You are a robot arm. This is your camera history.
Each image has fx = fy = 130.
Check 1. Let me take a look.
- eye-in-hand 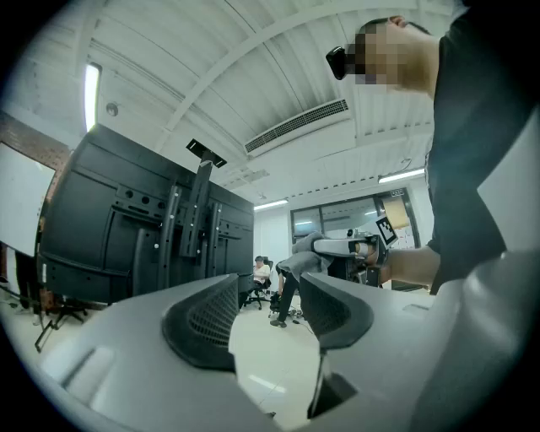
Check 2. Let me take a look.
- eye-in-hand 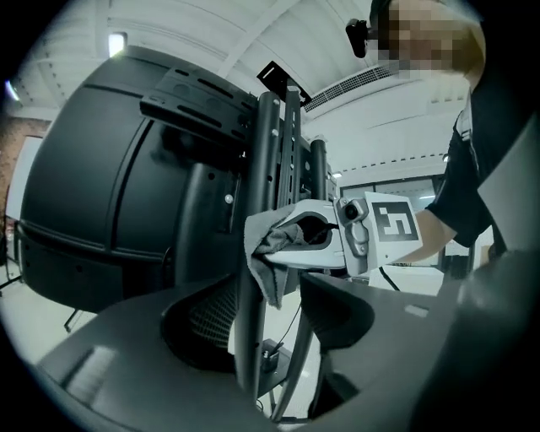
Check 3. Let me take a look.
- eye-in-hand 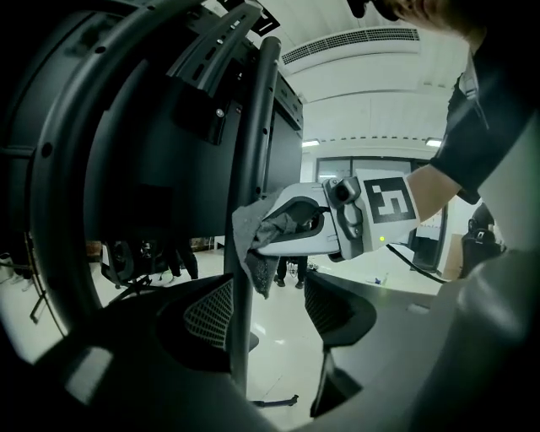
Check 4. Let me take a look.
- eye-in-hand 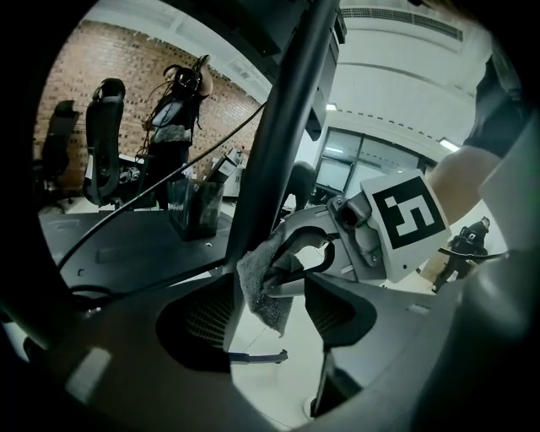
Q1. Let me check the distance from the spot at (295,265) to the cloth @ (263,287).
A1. 0.04 meters

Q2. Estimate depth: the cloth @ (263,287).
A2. 0.12 meters

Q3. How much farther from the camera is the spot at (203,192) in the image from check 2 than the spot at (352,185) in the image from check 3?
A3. 0.10 meters

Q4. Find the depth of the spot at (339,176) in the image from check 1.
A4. 2.87 meters

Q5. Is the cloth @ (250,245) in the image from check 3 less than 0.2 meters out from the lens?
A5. Yes

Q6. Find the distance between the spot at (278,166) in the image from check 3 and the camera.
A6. 0.44 meters

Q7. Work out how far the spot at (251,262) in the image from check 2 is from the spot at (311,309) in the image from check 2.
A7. 0.08 meters

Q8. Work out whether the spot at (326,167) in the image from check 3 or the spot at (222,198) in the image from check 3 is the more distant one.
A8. The spot at (326,167) in the image from check 3

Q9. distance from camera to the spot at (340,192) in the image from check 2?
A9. 3.62 meters

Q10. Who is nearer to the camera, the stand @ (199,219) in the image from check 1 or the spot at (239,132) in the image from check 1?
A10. The stand @ (199,219) in the image from check 1

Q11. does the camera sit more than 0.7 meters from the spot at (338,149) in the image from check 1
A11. Yes

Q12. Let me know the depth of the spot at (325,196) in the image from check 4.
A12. 3.43 meters

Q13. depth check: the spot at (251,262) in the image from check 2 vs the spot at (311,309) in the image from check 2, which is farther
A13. The spot at (251,262) in the image from check 2

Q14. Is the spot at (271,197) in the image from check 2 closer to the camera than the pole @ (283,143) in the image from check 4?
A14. No

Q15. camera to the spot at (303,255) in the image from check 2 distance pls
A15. 0.14 meters

